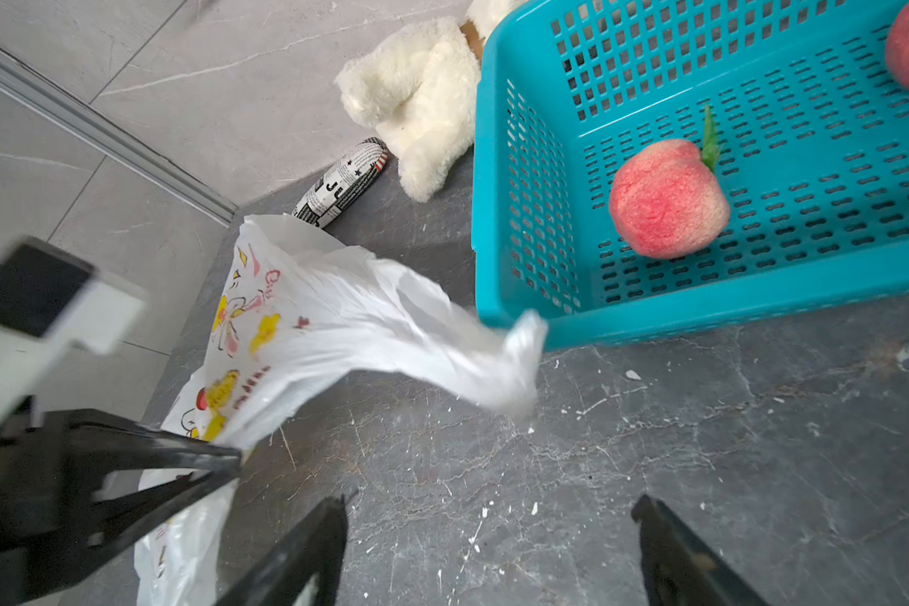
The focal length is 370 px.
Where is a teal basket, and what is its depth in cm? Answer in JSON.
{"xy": [879, 184], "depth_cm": 21.1}
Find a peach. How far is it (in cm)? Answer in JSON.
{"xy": [669, 206], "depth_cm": 20.7}
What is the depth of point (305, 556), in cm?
7.5
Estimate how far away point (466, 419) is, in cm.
28.4
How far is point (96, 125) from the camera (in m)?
0.587
